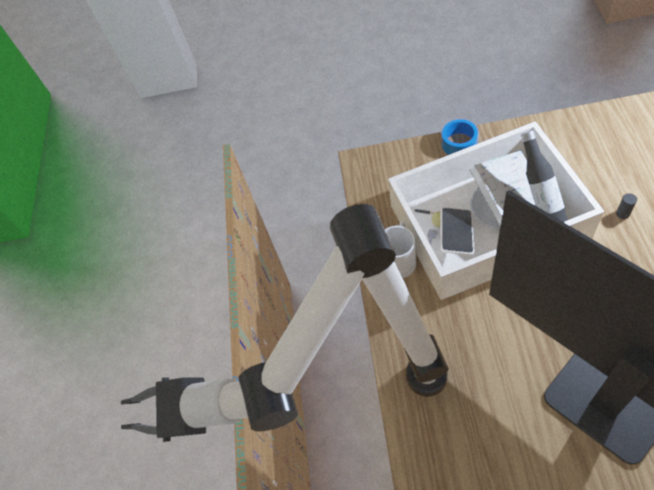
Has the phone at [456, 231] got more than 90cm of space between it and the camera? Write 1 for yes and 0 for no.
Answer: 1
From the camera's point of view, is the bottle at [542, 179] or the monitor at [585, 321] farther away?
Answer: The bottle.
Is pixel [490, 172] nearer the camera than pixel [591, 331], or is it the reverse?
Answer: Pixel [591, 331].
Estimate depth: pixel [416, 214]. [cm]
Answer: Roughly 162cm.
Report the point-to-point distance between pixel [288, 425] and the monitor at [585, 321]. [cm]
Answer: Roughly 98cm.
How far off is pixel [563, 181] from whoever took this picture, in cm?
Answer: Roughly 152cm.
Which has more distance from the camera: pixel [288, 425] or pixel [633, 461]?
Answer: Pixel [288, 425].
